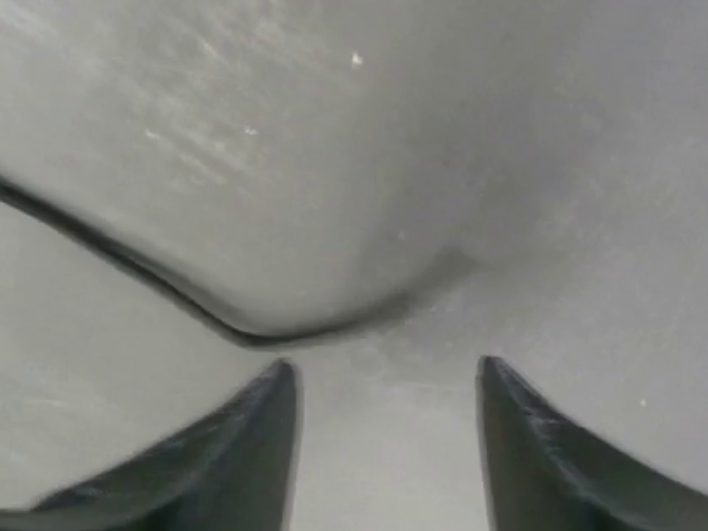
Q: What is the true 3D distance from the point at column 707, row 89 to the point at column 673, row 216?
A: 3.1 cm
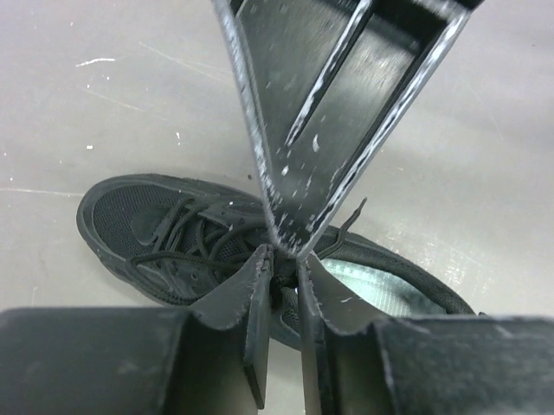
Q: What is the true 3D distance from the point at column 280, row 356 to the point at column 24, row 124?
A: 33.1 cm
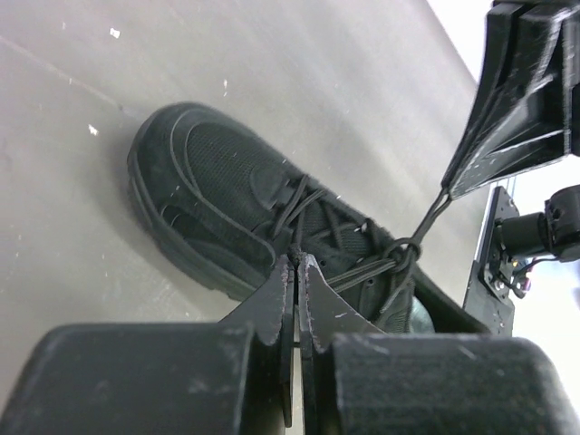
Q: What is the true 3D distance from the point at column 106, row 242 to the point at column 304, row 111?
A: 21.3 cm
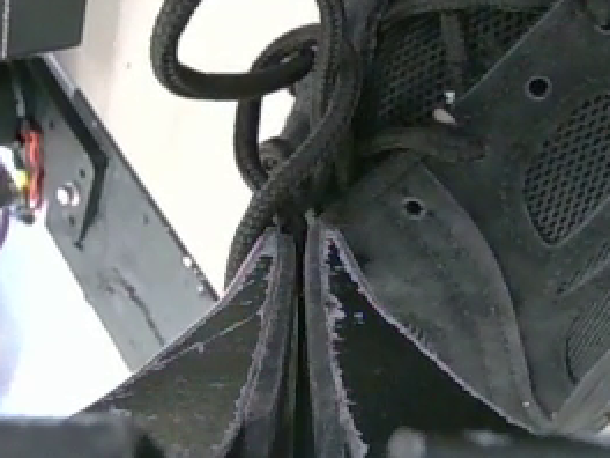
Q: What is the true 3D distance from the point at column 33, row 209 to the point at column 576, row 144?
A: 48.4 cm
